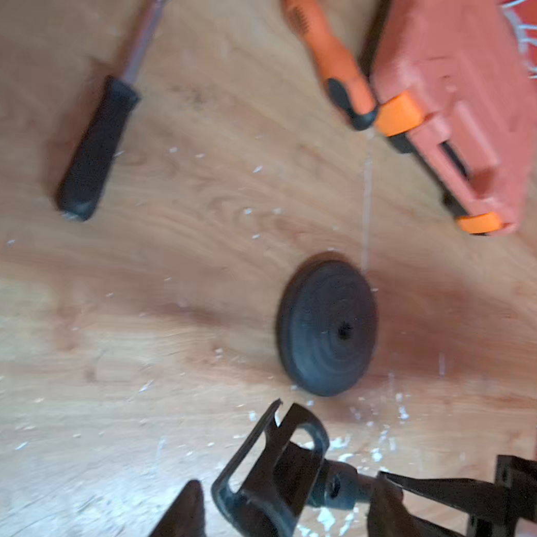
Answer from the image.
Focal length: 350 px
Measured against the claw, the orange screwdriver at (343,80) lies right.
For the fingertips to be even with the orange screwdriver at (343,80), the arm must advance 264 mm.
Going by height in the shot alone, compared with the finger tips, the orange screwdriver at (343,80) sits higher.
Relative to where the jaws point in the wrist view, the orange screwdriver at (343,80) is 109 mm up.
